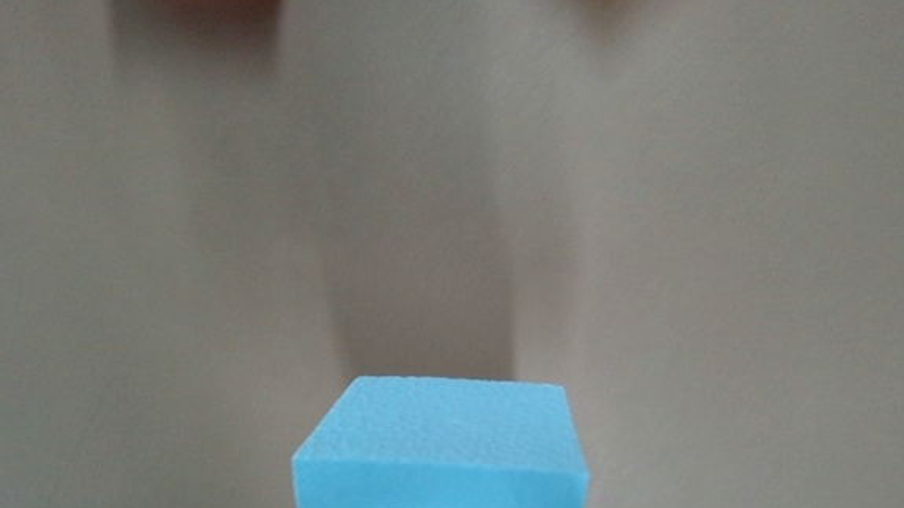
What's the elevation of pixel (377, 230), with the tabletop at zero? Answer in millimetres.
About 0 mm.
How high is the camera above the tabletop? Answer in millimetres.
About 238 mm.
